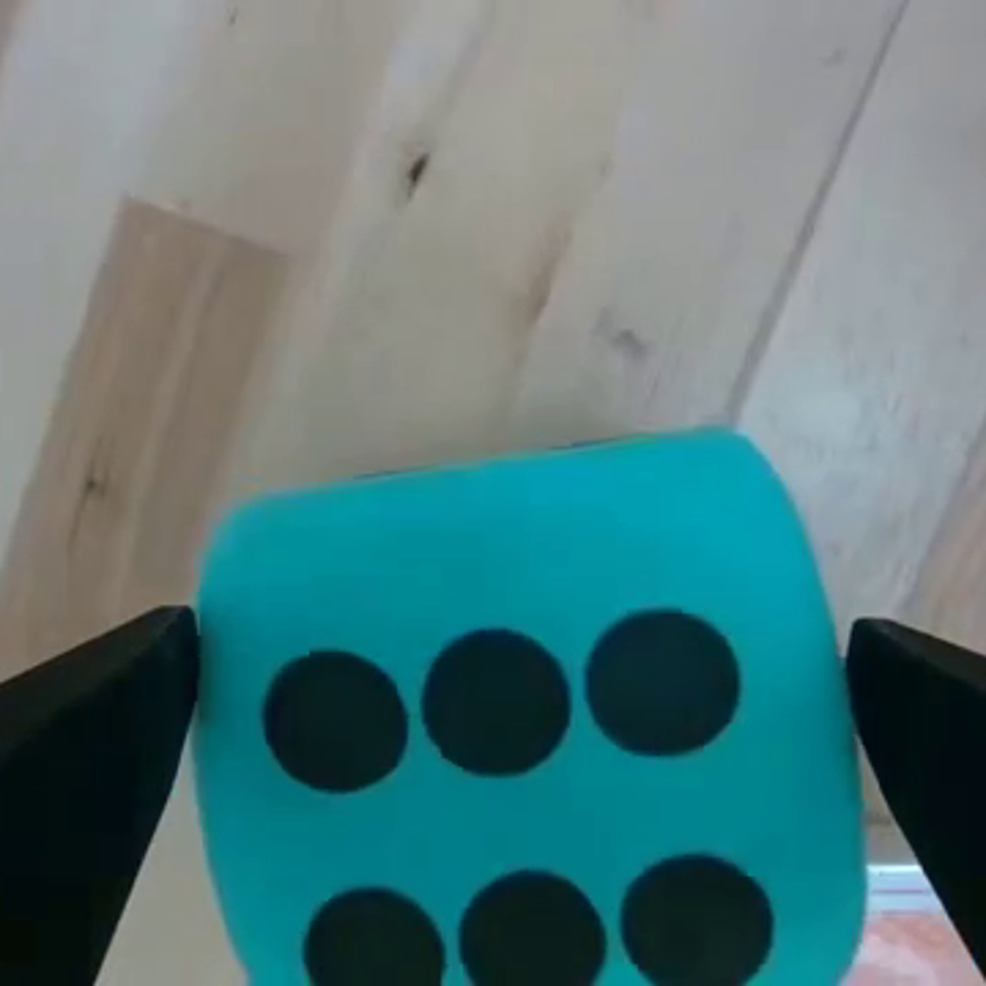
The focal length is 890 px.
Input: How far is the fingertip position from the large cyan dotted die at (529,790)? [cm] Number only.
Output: 1.7
